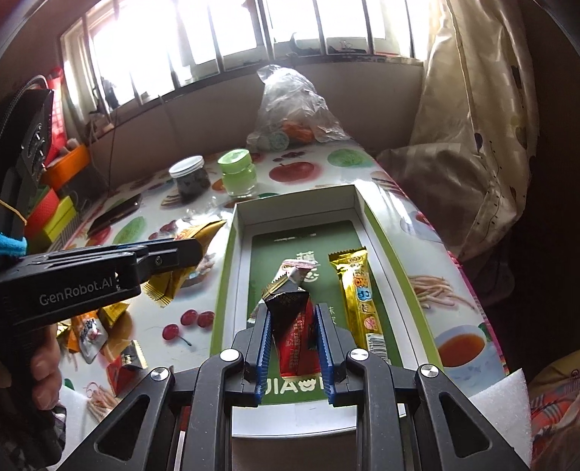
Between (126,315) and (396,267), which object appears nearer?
(396,267)

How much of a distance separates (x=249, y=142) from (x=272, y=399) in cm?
52.2

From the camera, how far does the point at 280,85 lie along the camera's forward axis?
0.415 meters

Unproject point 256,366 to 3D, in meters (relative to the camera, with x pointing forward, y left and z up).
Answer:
(0.071, 0.012, -0.045)

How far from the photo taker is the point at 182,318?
205mm

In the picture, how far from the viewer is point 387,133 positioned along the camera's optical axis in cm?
60.7

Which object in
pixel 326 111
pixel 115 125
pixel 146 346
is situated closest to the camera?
pixel 146 346

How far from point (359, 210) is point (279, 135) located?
0.320 m

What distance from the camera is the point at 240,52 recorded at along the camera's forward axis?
499mm

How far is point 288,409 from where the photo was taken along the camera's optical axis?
129mm

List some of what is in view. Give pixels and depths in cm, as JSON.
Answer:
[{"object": "gold bar", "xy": [358, 291], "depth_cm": 16.8}, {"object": "dark red snack packet", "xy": [296, 329], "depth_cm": 10.4}]

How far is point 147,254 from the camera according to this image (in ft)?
0.351

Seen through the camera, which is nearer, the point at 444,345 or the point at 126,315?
the point at 444,345

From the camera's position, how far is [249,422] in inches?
4.87

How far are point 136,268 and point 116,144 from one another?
75.8cm

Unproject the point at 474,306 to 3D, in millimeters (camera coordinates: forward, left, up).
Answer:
(155, -168, -62)

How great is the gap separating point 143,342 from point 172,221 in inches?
8.65

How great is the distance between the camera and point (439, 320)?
155 millimetres
